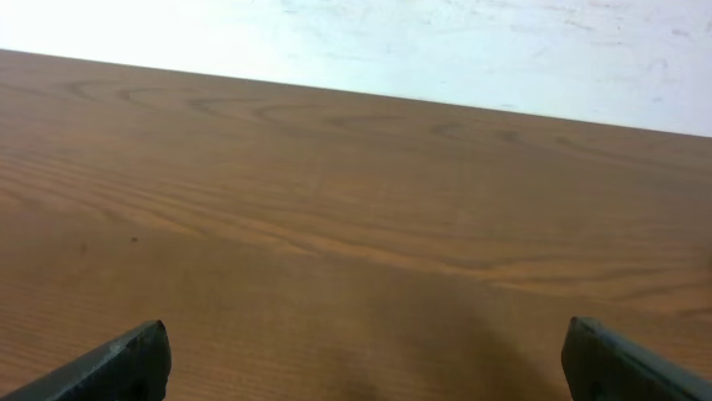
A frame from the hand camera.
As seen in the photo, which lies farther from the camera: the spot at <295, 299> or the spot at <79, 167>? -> The spot at <79, 167>.
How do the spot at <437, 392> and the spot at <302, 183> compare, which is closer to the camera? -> The spot at <437, 392>.
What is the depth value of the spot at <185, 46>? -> About 0.630 m.
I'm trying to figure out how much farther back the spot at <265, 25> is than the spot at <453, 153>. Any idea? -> About 0.104 m.
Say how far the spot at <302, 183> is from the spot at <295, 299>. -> About 0.151 m.
